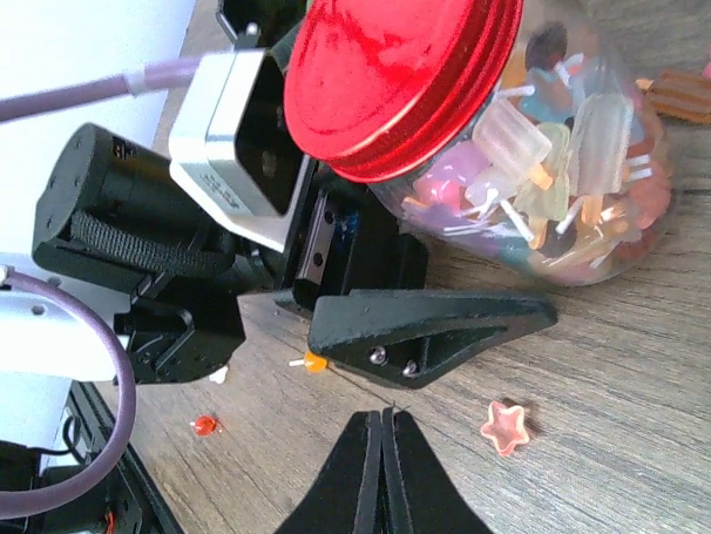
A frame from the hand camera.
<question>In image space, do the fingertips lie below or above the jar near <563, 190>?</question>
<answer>below</answer>
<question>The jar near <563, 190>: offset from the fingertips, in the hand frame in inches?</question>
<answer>1.9 right; 1.6 up; 1.9 forward</answer>
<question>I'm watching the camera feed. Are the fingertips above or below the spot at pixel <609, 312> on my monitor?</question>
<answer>below</answer>
